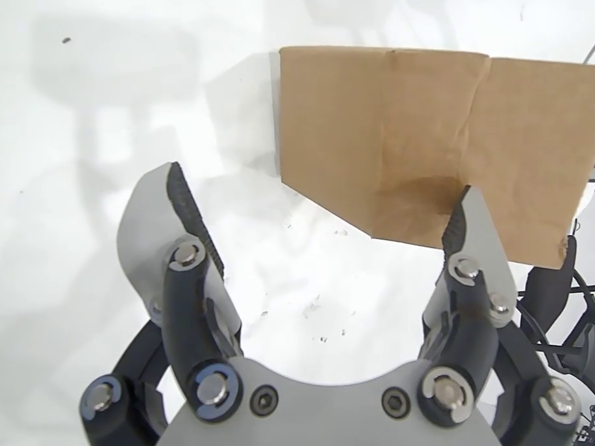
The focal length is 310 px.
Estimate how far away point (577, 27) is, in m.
0.427
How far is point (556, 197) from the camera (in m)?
0.114
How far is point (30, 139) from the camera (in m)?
0.129
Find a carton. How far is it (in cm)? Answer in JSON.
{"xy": [442, 145], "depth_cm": 11.8}
